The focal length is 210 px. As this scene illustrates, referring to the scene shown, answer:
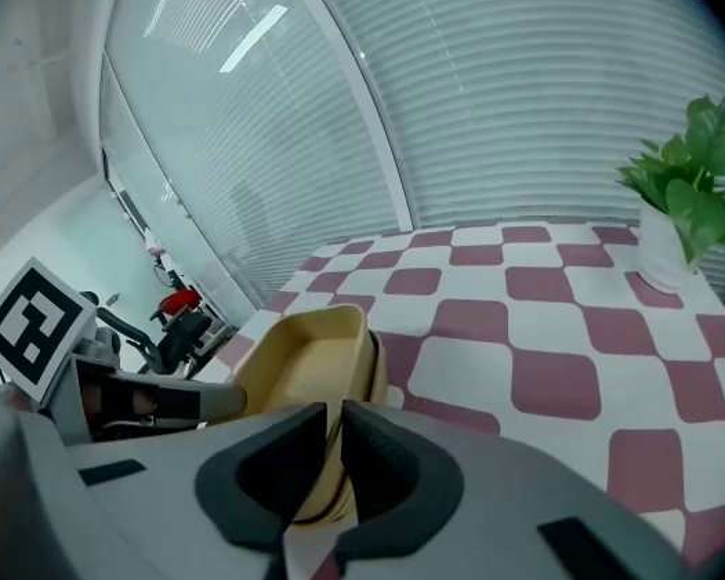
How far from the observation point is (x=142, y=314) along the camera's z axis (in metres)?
1.597

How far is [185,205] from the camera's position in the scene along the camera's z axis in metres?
0.825

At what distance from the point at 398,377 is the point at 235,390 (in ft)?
0.496

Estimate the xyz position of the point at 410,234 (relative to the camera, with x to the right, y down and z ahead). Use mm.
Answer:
(109, -125, 459)

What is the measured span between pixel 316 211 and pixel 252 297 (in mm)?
846

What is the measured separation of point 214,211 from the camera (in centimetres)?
76.7

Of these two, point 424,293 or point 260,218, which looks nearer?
point 424,293

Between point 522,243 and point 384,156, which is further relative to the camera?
point 384,156

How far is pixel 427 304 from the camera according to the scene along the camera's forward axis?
10.70 inches

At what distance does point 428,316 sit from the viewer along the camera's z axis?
253 millimetres

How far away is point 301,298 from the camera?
1.284 feet

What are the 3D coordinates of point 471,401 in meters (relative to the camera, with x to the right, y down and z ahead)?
(0.095, 0.093, 0.158)

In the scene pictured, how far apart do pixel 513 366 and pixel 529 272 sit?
0.497 ft

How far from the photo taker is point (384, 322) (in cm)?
27.1

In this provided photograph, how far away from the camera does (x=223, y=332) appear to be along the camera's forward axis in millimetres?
1680

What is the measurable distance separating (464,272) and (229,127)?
2.435 ft

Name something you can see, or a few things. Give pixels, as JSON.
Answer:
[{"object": "leafy green plant", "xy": [684, 182]}]

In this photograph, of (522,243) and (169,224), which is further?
(169,224)
